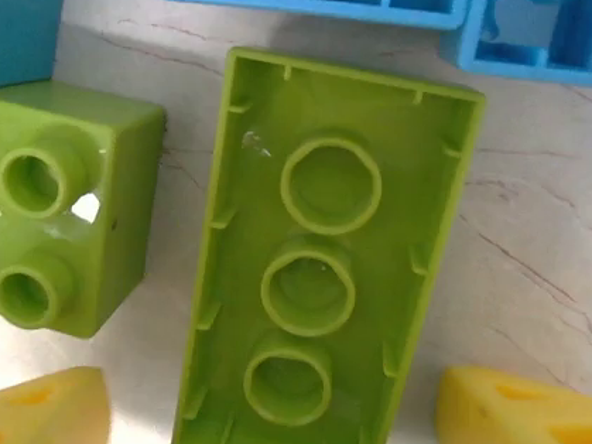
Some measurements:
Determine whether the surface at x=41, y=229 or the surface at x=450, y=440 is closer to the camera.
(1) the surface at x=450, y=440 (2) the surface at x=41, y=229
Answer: 2
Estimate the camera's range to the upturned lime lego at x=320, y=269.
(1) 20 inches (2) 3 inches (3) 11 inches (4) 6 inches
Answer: 2
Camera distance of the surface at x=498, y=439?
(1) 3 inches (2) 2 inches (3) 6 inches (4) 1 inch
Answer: 1
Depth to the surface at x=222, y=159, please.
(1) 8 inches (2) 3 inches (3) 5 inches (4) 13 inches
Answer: 2
